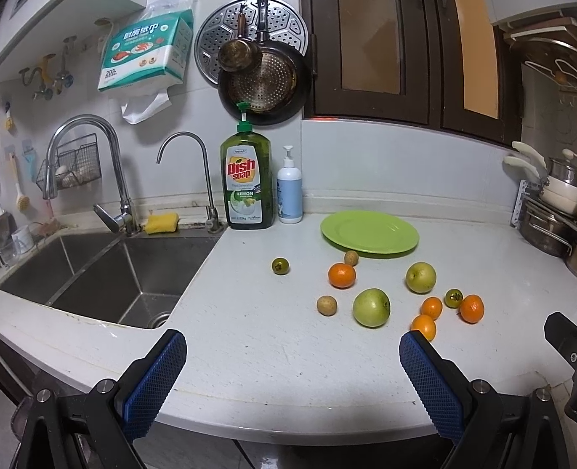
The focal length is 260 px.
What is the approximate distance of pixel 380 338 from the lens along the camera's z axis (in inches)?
11.52

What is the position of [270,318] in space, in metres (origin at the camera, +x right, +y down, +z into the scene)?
(-0.025, 0.113, 0.337)

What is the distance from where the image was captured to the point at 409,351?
0.301ft

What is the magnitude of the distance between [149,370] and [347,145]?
65.6cm

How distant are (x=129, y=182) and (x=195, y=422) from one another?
75.4 centimetres

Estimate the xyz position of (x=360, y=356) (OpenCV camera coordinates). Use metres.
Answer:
(0.084, 0.141, 0.269)

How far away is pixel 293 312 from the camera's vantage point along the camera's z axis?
1.141ft

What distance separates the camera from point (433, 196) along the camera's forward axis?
0.661 meters

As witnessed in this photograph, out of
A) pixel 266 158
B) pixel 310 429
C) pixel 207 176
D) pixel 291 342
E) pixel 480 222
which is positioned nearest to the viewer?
pixel 310 429

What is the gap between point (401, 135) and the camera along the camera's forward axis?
0.603m

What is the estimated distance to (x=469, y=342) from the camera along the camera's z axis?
0.262 m

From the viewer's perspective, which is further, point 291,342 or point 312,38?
point 312,38

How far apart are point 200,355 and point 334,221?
1.404 ft

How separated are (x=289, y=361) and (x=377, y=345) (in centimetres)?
11.0

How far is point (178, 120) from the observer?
2.051 ft

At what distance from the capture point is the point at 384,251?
0.459 metres

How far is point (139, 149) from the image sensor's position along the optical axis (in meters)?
0.663

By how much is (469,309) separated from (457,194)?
49.4cm

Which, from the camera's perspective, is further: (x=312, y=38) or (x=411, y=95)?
(x=411, y=95)

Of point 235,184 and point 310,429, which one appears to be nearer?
point 310,429

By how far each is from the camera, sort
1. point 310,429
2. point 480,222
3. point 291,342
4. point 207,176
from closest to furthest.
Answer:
point 310,429, point 291,342, point 207,176, point 480,222

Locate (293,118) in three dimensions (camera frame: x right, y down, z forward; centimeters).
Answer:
(1.1, -29.6, 61.2)

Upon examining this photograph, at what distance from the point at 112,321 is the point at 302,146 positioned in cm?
70.9
